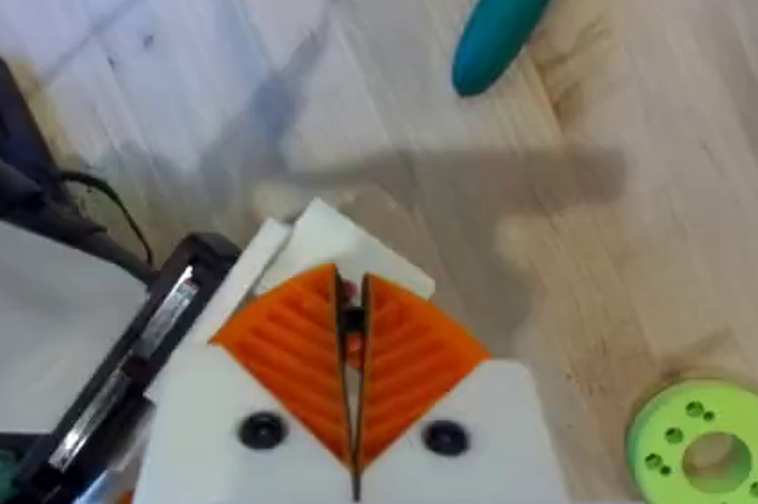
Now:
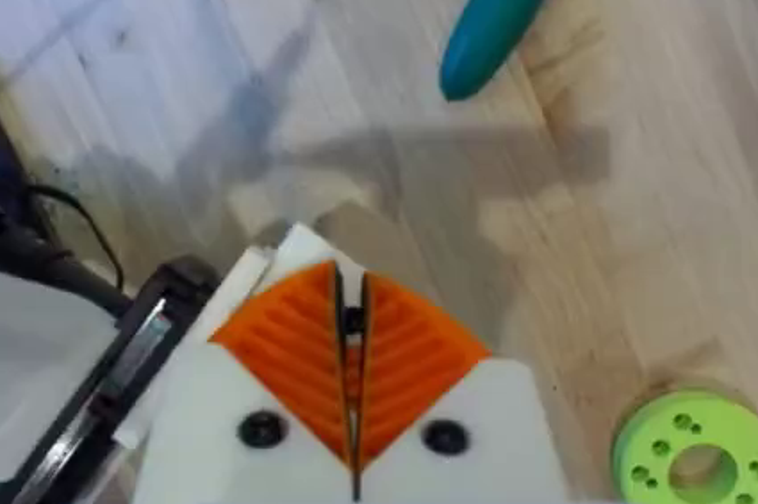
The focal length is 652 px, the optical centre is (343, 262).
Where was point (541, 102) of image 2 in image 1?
[550, 96]
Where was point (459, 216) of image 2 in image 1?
[472, 208]
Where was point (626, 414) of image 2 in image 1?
[639, 402]
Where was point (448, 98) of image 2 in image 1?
[461, 94]
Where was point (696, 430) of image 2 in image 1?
[709, 417]
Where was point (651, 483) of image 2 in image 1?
[665, 470]
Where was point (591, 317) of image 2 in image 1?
[602, 307]
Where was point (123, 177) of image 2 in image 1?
[150, 172]
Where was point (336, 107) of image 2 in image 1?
[352, 104]
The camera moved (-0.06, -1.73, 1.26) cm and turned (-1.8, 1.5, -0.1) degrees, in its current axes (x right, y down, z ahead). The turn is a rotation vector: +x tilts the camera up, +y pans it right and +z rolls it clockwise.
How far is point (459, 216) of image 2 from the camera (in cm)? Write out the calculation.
In image 1: (472, 208)
Lens distortion: small
With the camera's turn undone = (472, 208) rotated by (1.8, -1.5, 0.1) degrees = (455, 188)
Parallax in y = 188 − 216 = -28 px
Pixels from centre = 188 − 262 = -74 px
Depth = (focal length × move down − pixels from centre × move ahead) ÷ parallax = (652 × (-1.73) − (-74) × 1.26) ÷ (-28) = (-1127.96 − (-93.24)) ÷ (-28) = -1034.72 ÷ (-28) = 37.0 cm
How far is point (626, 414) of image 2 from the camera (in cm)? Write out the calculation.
In image 1: (639, 402)
Lens distortion: small
With the camera's turn undone = (639, 402) rotated by (1.8, -1.5, 0.1) degrees = (617, 380)
Parallax in y = 380 − 414 = -34 px
Pixels from centre = 380 − 262 = 118 px
Depth = (focal length × move down − pixels from centre × move ahead) ÷ parallax = (652 × (-1.73) − 118 × 1.26) ÷ (-34) = (-1127.96 − 148.68) ÷ (-34) = -1276.64 ÷ (-34) = 37.5 cm
